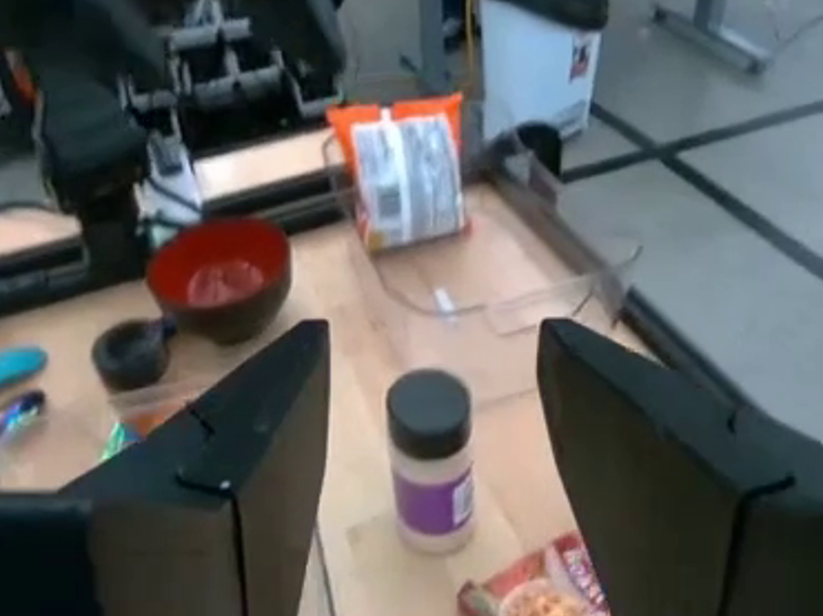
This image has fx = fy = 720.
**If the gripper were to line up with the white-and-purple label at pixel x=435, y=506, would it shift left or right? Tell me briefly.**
Confirmed: right.

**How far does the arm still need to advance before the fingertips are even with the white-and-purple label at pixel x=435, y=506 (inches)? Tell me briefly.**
8.4 in or so.

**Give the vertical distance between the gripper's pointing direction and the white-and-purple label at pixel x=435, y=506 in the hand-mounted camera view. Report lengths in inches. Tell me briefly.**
8.9 in down in the wrist view.

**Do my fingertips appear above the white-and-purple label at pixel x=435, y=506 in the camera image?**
Yes.

